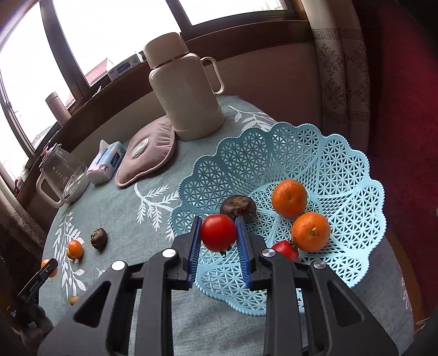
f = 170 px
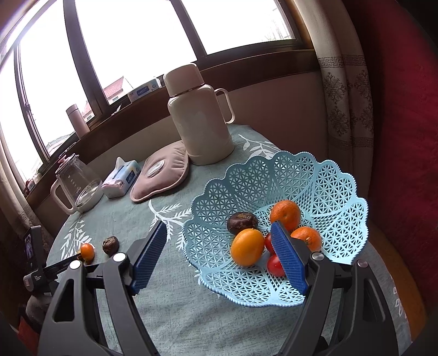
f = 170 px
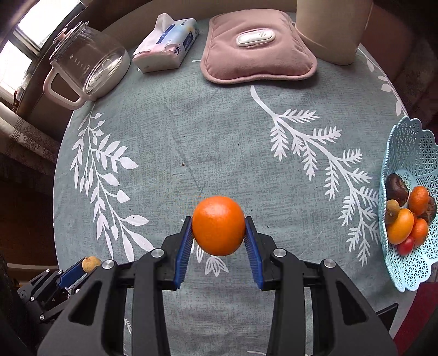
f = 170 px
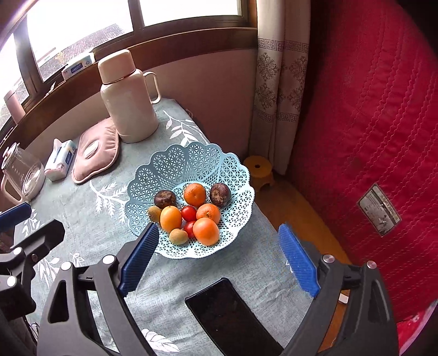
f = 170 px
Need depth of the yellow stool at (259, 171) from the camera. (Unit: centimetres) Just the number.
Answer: 105.9
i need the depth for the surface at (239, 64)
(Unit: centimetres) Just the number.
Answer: 66.7
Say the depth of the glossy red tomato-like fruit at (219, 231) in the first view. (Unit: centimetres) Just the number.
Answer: 10.4
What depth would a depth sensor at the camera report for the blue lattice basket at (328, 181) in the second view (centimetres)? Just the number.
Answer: 19.1
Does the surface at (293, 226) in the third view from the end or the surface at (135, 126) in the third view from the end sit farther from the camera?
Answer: surface at (135, 126) in the third view from the end
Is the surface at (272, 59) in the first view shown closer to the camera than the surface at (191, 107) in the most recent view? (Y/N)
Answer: Y
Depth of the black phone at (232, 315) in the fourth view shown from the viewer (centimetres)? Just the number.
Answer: 18.1
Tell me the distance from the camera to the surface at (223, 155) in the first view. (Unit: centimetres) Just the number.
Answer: 22.2
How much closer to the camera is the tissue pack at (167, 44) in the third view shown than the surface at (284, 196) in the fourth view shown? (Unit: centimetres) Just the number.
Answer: 88.0
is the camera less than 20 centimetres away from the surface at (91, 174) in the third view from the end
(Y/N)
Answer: N
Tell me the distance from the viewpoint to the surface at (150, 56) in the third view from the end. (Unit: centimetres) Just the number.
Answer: 56.5
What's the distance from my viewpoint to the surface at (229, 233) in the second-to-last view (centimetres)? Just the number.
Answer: 9.9
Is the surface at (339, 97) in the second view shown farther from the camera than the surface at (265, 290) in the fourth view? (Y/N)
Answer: Y
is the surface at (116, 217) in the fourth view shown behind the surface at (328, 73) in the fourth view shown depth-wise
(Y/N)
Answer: N
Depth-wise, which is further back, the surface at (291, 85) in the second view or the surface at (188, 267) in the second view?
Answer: surface at (291, 85) in the second view
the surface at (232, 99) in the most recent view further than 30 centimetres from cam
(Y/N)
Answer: Y
